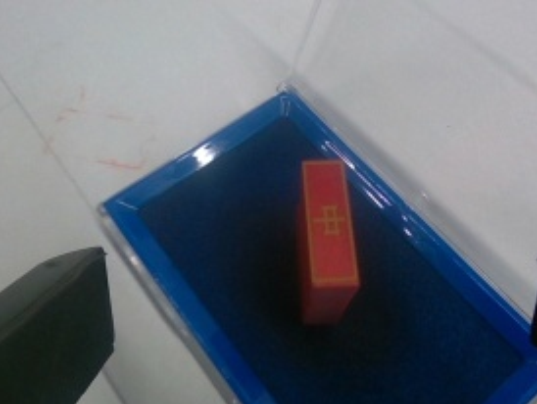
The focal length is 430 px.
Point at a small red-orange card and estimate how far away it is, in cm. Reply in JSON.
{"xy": [330, 277], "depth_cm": 9.7}
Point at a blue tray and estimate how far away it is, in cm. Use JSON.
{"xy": [392, 391], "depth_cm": 12.3}
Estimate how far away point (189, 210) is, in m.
0.146
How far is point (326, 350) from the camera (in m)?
0.128
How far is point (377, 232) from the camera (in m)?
0.143
